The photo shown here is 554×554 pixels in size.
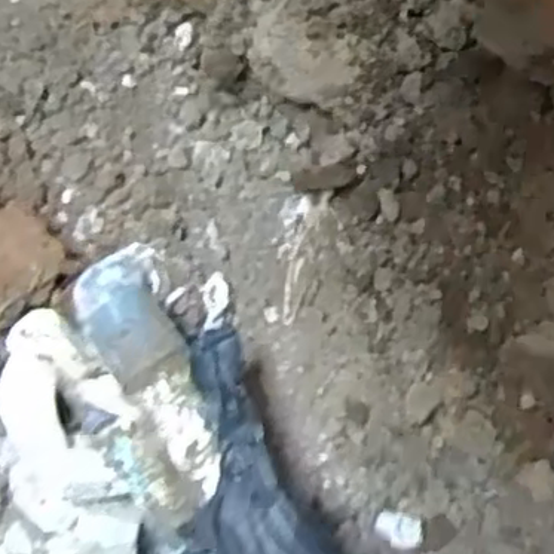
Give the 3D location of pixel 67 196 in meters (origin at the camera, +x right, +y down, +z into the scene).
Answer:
(-0.158, -0.063, 0.730)

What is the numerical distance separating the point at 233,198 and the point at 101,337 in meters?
0.20

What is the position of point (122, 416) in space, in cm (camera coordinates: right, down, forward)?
(-10.0, 9.2, 64.1)

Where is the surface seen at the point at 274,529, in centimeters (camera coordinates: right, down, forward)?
(0.0, 14.6, 55.5)

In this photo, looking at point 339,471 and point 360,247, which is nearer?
point 339,471

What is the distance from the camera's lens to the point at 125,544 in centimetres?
71.2

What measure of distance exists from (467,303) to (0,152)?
0.38m

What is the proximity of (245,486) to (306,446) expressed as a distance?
0.11 meters

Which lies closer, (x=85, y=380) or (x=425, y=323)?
(x=85, y=380)

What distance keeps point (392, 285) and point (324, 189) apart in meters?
0.10

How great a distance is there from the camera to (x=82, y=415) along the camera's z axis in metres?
0.67

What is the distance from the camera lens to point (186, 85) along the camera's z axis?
790 mm

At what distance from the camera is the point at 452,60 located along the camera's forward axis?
0.75m

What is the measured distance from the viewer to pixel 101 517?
71.1 cm

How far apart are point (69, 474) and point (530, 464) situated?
1.111ft

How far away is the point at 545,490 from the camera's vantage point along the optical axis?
694mm

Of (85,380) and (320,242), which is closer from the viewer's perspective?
(85,380)

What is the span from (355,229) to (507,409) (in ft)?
0.62

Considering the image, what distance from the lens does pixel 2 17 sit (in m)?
0.77

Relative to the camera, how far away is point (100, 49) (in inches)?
30.30

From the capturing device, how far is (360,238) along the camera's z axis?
760mm
